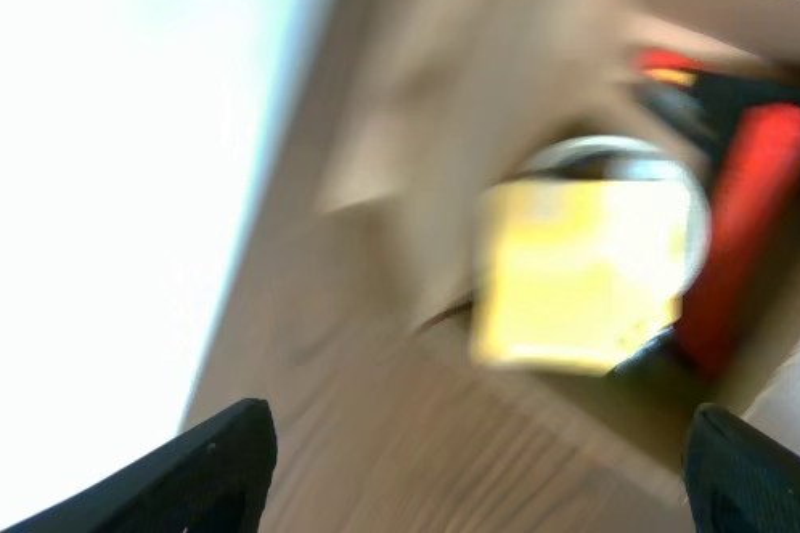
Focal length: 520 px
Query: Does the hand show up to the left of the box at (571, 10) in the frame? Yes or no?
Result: yes
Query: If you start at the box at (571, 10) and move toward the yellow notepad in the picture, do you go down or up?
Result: down
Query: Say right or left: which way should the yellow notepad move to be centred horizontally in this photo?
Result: left
